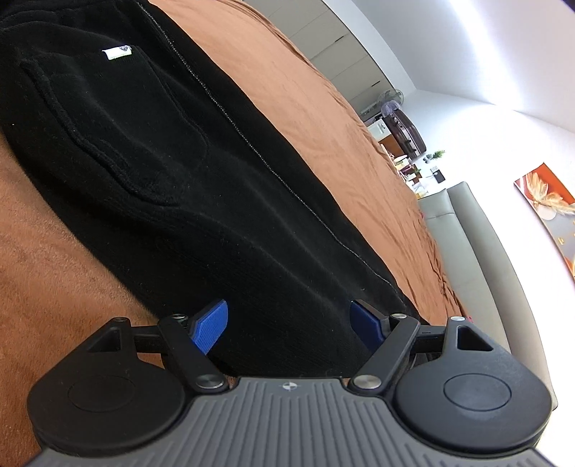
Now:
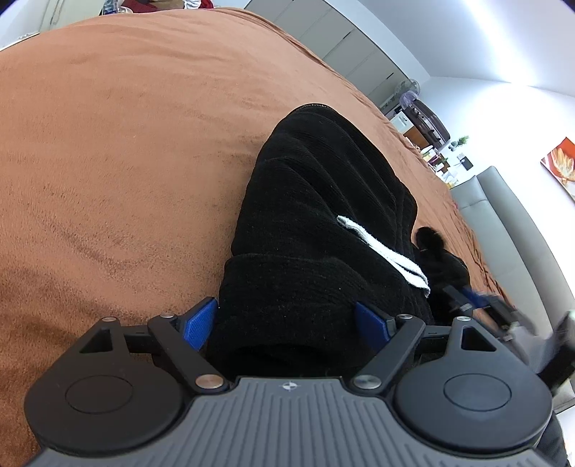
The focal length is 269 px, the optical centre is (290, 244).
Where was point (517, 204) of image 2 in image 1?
[484, 221]
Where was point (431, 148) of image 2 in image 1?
[405, 157]
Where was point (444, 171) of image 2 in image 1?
[415, 181]
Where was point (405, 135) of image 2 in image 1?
[381, 142]
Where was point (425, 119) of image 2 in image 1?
[403, 129]
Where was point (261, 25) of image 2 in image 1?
[250, 16]
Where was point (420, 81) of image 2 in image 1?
[405, 92]
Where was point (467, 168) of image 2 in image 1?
[439, 181]
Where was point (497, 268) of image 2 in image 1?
[457, 280]
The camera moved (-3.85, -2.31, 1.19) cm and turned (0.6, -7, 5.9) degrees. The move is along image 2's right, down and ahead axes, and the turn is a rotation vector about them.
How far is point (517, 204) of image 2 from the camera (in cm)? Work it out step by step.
In image 1: (484, 221)
Lens distortion: too large to triangulate
Depth ~ 124.7 cm
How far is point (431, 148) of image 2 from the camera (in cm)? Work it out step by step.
In image 1: (405, 157)
Lens distortion: too large to triangulate
Depth ~ 193.8 cm
